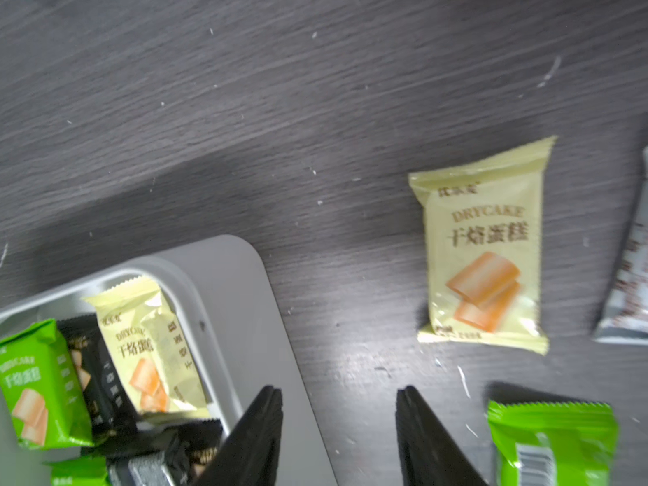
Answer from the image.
Up or down, going by the wrist camera, to point the end effector at the green packet located at x=554, y=440? -> Down.
What move in the plane at right angles to the fingers makes the tool tip face the pale yellow packet located at x=480, y=200 head-on? Measure in millimeters. -> 54 mm to the right, 51 mm up.
how far till the fingertips are even with the green packet located at x=554, y=440
Measure in millimeters. -> 14 mm.
How far in the gripper's pointing direction does the pale yellow packet located at x=480, y=200 lie beyond the fingertips? Measure in millimeters. -> 46 mm.
Does the green packet located at x=554, y=440 appear on the left or right relative to the tool tip? -> Right.
